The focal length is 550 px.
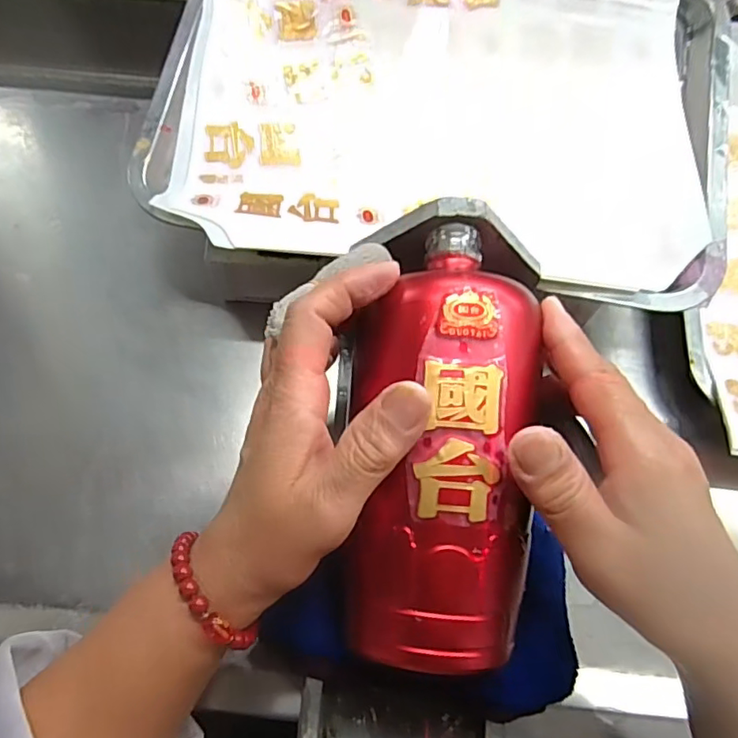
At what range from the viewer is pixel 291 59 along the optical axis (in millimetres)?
403

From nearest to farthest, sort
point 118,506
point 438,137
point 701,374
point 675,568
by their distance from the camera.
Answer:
point 675,568 → point 118,506 → point 701,374 → point 438,137

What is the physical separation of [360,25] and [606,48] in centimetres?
16.6

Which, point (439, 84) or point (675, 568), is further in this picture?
point (439, 84)

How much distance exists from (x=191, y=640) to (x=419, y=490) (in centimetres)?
11.1

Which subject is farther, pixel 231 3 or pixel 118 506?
pixel 231 3

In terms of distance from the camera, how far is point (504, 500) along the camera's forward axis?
216mm

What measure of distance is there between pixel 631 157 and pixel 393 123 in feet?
0.50

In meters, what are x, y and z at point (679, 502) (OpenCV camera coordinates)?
(0.108, 0.049, 0.198)

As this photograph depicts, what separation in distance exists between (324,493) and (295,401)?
0.04 metres

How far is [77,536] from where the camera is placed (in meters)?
0.31

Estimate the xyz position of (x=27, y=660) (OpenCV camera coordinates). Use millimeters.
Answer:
(-170, 145, 241)

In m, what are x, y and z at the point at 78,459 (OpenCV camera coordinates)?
(-0.181, 0.058, 0.324)

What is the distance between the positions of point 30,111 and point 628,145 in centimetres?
43.3

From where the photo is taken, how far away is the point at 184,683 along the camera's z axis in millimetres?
213

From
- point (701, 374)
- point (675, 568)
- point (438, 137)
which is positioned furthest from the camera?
point (438, 137)

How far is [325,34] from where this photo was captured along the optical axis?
16.26 inches

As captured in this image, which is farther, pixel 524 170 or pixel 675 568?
pixel 524 170

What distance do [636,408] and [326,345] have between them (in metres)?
0.12

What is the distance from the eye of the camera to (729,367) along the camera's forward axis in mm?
369

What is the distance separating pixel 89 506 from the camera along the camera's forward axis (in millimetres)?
317

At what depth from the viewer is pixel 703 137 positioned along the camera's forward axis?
37.9 centimetres

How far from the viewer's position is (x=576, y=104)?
0.41m
